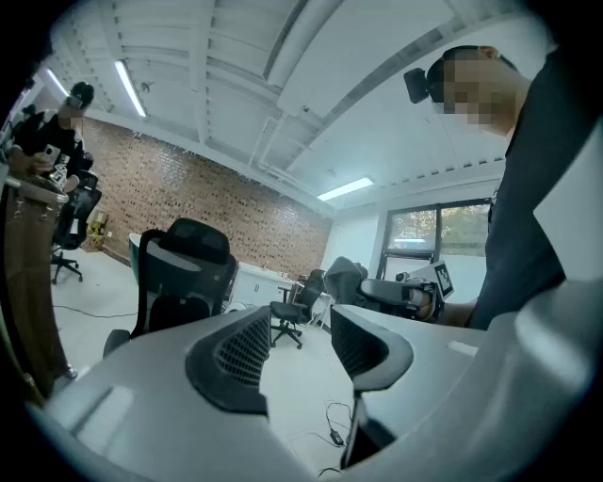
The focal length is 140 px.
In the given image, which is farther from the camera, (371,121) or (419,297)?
(371,121)

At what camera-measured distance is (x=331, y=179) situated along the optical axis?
2.774 metres

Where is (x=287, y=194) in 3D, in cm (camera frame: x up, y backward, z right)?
(100.8, -309.9, -31.4)

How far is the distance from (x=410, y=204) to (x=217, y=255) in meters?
3.067

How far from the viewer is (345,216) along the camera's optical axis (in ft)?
11.094

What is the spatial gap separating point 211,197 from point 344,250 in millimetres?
2934

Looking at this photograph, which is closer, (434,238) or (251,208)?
(434,238)

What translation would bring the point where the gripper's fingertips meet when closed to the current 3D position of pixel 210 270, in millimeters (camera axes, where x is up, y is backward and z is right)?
(-122, -595, -516)

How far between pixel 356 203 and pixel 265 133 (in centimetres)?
235.8

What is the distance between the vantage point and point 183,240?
56.8cm

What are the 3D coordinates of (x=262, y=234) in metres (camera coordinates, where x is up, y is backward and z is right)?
(0.090, -2.888, -0.817)

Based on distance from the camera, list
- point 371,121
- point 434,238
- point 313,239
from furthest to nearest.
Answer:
point 313,239 > point 434,238 > point 371,121

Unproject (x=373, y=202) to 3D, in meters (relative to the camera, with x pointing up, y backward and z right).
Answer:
(0.766, -2.759, 1.506)

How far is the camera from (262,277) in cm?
238.1

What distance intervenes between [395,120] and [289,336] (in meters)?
3.282

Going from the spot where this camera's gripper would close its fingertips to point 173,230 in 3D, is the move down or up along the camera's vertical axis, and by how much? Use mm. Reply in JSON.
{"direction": "up", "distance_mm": 95}

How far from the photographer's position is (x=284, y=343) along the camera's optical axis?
1.784 metres

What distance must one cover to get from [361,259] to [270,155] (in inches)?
105.08

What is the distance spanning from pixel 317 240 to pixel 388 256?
1697 mm

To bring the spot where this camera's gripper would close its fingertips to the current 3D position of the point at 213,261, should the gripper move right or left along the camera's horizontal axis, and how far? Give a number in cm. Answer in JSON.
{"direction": "left", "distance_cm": 49.2}

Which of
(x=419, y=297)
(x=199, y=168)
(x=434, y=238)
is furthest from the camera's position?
(x=199, y=168)

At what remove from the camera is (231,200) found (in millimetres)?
2583

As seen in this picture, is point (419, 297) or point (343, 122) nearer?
point (419, 297)

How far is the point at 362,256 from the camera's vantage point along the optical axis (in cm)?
259.9

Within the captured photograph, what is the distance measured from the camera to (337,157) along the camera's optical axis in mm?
2125

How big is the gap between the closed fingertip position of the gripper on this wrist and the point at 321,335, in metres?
2.866

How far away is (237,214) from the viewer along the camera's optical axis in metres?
2.651
